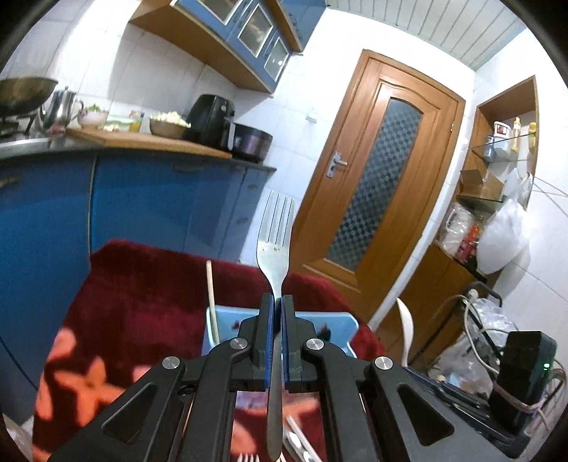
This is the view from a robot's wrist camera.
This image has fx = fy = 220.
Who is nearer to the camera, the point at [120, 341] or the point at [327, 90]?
The point at [120, 341].

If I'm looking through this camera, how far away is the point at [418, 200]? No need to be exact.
Roughly 125 centimetres.

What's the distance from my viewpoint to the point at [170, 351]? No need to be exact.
Roughly 24 centimetres.

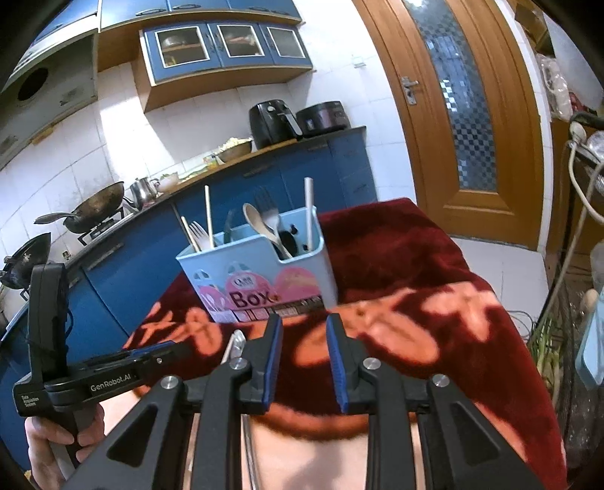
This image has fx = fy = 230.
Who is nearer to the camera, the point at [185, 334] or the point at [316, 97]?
The point at [185, 334].

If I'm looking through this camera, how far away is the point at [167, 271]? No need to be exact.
Roughly 68 centimetres.

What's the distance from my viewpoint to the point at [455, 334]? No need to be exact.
Roughly 17 centimetres.

